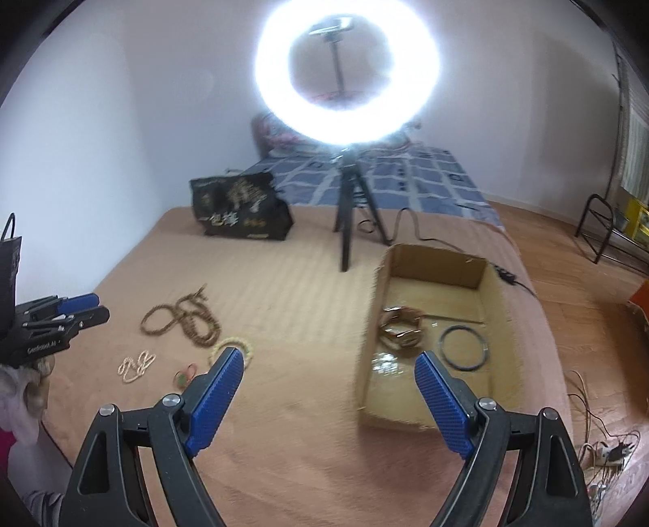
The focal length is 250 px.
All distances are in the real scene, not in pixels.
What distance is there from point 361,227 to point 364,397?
0.379m

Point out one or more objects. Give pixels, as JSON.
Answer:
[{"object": "cardboard box", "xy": [380, 297]}]

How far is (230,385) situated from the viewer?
0.094 metres

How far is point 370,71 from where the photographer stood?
1.052 meters

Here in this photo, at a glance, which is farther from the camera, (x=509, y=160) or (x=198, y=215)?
(x=509, y=160)

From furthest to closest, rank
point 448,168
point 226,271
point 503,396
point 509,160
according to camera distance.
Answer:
point 509,160 → point 448,168 → point 226,271 → point 503,396

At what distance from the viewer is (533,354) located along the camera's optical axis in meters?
0.264

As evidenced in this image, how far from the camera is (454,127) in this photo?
1.188 m

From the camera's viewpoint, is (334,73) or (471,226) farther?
(334,73)

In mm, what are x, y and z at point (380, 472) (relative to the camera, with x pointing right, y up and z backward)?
(54, -191, -192)

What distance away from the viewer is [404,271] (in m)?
0.390

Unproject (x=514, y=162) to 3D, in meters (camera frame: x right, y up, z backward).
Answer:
(1.263, 0.804, -1.175)

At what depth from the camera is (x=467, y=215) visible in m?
0.588

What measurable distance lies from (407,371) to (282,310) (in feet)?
0.652

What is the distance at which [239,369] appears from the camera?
10.6cm

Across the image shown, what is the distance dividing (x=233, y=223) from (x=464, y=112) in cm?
151.1

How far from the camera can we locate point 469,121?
1.125m

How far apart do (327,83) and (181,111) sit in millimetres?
969
